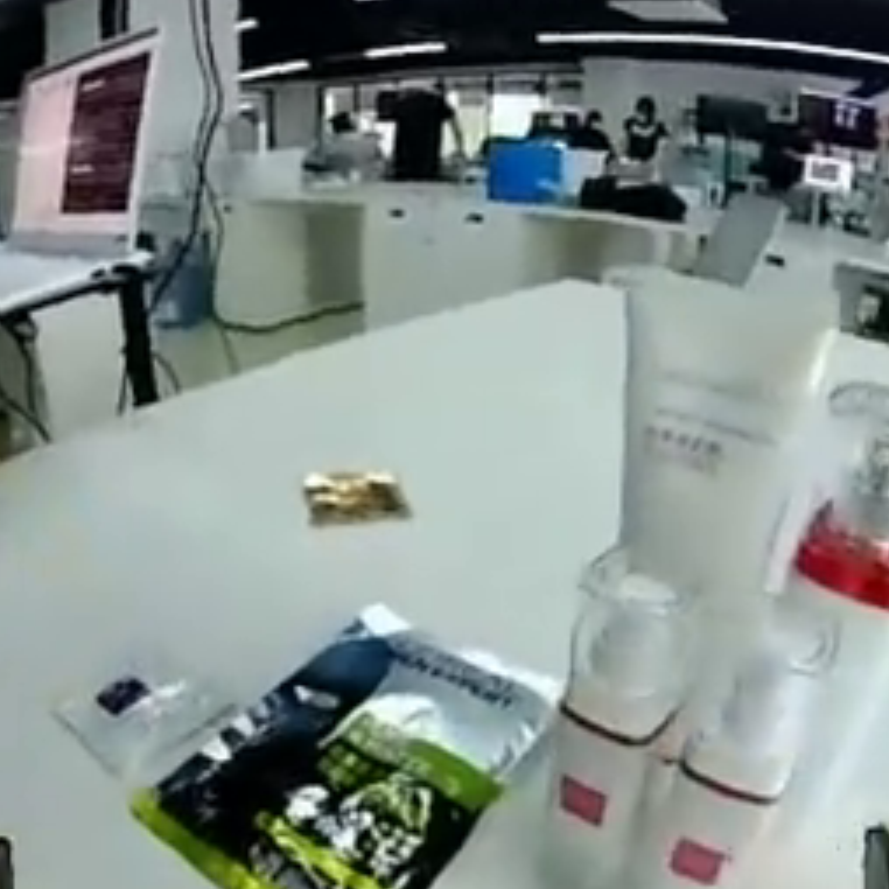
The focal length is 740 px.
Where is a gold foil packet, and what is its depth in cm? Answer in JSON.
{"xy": [355, 498], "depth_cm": 48.8}
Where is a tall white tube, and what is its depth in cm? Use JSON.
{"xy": [715, 428], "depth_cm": 19.1}
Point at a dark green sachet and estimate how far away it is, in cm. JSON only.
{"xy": [344, 792], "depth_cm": 26.3}
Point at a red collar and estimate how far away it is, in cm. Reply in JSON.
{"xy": [859, 547], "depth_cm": 17.0}
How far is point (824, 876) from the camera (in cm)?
21.9
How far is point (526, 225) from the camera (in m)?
2.602
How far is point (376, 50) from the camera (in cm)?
487.3
